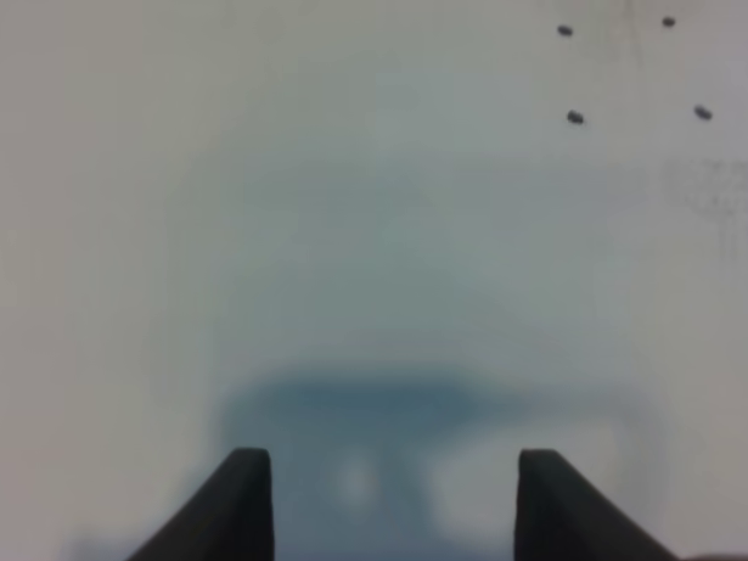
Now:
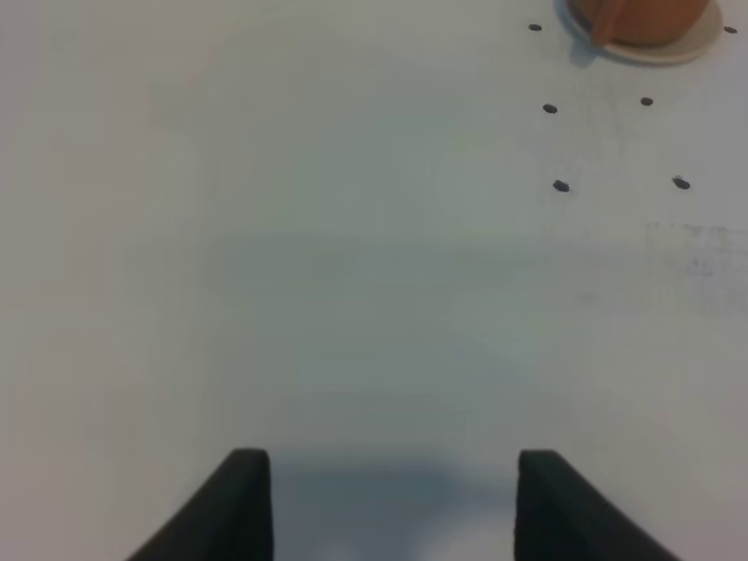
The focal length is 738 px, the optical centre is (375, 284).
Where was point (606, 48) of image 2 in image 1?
out of view
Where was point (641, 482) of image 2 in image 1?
[647, 436]
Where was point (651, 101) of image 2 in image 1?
[674, 21]
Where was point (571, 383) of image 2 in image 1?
[576, 332]
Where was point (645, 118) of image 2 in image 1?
[666, 40]
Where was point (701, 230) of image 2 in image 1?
[722, 166]
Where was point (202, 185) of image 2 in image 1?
[187, 115]
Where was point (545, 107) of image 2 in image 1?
[560, 29]
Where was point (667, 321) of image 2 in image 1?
[681, 266]
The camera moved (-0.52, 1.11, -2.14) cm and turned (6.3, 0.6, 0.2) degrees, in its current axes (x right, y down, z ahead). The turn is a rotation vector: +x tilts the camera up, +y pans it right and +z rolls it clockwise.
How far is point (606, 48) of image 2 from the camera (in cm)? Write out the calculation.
In image 1: out of view, so can't triangulate
Depth by eye ~ 48.8 cm
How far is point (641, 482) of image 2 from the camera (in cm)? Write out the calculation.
In image 1: (647, 436)
Lens distortion: small
With the camera's turn undone = (647, 436) rotated by (-6.3, -0.6, -0.2) degrees = (647, 521)
Parallax in y = 521 - 482 = 39 px
Pixels from centre = 521 - 284 = 237 px
Depth = (focal length * move down - pixels from centre * move ahead) / parallax = (738 * 1.11 - 237 * (-2.14)) / 39 = (819.18 - (-507.18)) / 39 = 1326.36 / 39 = 34.0 cm
